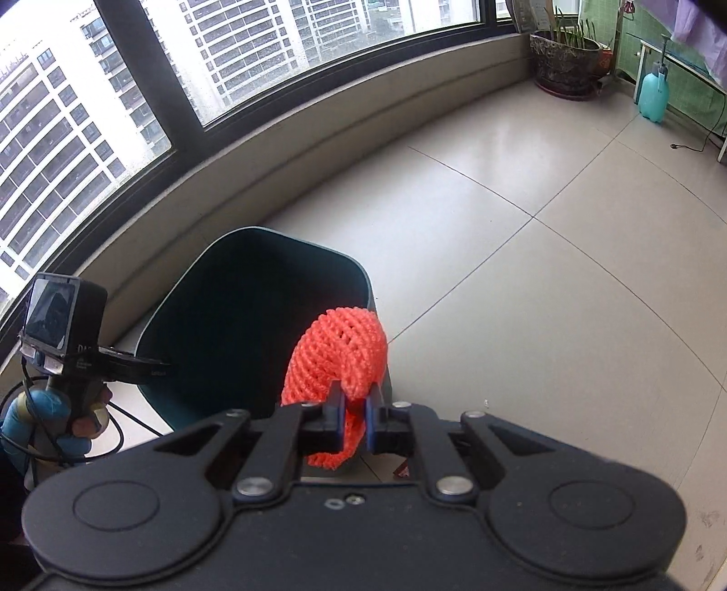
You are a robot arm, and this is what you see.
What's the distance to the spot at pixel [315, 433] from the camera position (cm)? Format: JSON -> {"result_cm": 9.1}
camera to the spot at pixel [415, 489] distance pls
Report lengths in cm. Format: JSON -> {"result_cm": 5.7}
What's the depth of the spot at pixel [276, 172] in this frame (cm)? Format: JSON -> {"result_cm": 75.2}
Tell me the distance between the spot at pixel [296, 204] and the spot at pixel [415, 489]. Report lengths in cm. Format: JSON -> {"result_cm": 80.4}
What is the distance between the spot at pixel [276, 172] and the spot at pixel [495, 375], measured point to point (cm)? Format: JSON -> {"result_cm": 65.3}
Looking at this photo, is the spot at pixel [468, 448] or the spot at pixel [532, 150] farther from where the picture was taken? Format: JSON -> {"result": "spot at pixel [532, 150]"}
